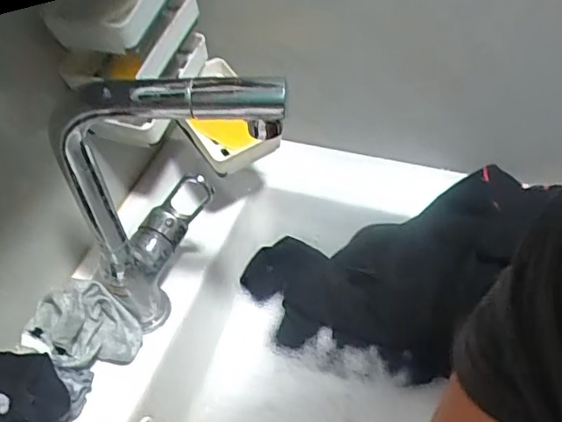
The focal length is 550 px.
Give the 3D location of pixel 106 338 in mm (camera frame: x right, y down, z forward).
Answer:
(-152, 111, 474)

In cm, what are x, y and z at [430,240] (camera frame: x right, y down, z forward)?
(14.8, 2.9, 53.9)

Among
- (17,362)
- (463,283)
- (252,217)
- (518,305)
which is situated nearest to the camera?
(518,305)

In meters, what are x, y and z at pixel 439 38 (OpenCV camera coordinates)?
(0.142, -0.155, 0.488)

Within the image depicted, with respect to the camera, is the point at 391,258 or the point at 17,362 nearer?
the point at 17,362

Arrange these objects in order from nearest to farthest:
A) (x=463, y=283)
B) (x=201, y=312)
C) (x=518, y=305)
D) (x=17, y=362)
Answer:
(x=518, y=305), (x=17, y=362), (x=463, y=283), (x=201, y=312)

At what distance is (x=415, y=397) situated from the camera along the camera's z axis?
0.545 meters

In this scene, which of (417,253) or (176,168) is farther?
(176,168)

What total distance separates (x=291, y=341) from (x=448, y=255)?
7.73 inches

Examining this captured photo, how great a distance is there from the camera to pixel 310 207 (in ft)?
1.973

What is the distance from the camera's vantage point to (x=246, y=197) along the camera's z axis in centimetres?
60.9

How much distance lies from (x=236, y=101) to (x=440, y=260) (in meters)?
0.311

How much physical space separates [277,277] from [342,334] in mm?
106

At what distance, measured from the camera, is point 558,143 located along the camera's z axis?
61.1cm

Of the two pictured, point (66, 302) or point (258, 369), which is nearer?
point (66, 302)

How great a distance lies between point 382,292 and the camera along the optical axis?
1.877ft

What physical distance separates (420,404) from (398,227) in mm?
178

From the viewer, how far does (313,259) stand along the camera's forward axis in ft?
2.068

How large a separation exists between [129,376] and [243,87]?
361mm

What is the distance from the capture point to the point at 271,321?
2.010 feet

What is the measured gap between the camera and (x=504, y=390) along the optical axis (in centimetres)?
29.6

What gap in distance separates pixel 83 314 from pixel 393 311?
0.992 feet

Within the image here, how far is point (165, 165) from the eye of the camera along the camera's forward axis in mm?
618
